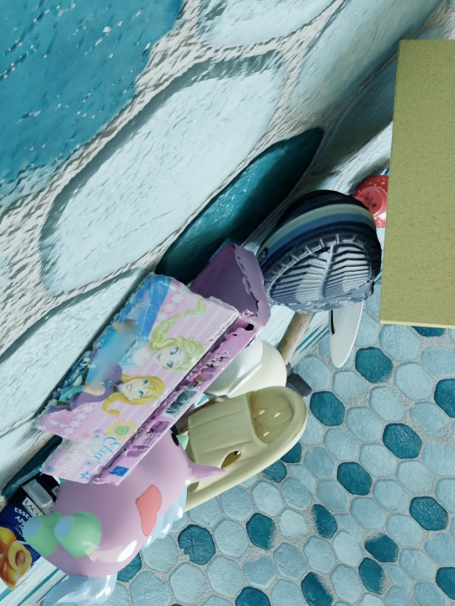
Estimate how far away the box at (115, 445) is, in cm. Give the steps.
Edge pixels: (252, 252), (48, 473)
Actual size ~ 23.5 cm
Size in pixels = sqrt((252 - 48)**2 + (473 - 252)**2) = 301 px
Focal length ~ 770 px
Distance from the camera = focal length * actual size / size in pixels = 770 * 23.5 / 301 = 60.1 cm
